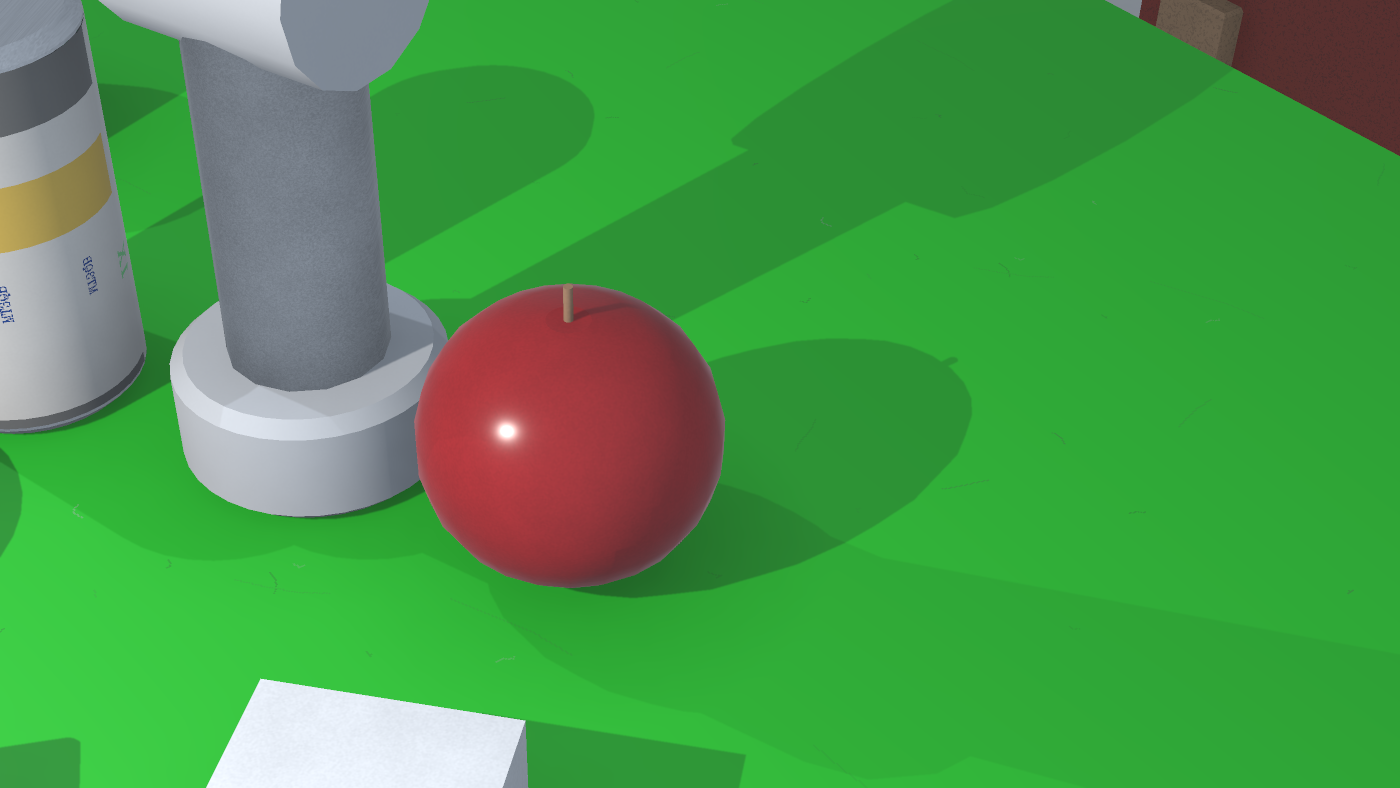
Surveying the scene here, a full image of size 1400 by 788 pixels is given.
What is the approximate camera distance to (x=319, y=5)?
44.0cm

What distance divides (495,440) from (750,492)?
103 millimetres

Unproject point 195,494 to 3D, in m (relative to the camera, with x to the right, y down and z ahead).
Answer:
(-0.142, 0.028, 0.538)

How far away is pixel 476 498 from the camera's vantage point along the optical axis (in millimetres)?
473

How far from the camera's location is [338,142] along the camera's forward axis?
0.480 metres

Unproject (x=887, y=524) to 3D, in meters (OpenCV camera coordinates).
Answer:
(0.053, 0.037, 0.536)

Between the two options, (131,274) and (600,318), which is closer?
(600,318)

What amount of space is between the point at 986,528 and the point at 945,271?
0.128 metres

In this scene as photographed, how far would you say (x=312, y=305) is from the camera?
50.3 cm

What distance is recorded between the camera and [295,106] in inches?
18.38

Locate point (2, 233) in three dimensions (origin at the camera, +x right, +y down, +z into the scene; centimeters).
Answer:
(-18.7, -4.3, 51.2)

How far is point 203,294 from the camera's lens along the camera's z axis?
614mm

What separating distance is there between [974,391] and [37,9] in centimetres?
29.0

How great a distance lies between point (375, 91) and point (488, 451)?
29.3 centimetres

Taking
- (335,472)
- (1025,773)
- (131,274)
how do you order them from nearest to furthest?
1. (1025,773)
2. (335,472)
3. (131,274)

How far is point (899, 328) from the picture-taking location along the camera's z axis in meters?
0.610

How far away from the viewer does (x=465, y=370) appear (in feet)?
1.565

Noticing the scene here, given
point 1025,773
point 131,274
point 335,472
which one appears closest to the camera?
point 1025,773

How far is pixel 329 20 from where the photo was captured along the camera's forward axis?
1.460 feet

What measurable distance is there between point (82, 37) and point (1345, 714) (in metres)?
0.374

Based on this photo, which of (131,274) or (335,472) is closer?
(335,472)

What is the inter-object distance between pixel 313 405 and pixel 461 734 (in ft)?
0.438
